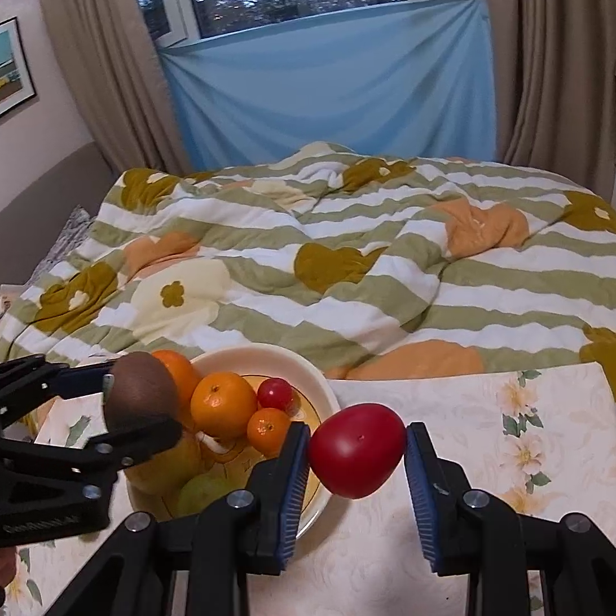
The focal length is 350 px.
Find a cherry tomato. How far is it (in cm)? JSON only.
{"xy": [274, 395], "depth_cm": 28.0}
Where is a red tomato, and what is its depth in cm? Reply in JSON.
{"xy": [355, 448], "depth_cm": 10.2}
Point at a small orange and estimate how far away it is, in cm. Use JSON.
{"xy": [224, 400], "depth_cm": 26.2}
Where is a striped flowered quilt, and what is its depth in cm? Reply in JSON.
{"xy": [377, 267], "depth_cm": 60.9}
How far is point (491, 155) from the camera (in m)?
1.176
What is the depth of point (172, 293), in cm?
70.9
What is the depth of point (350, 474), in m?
0.100
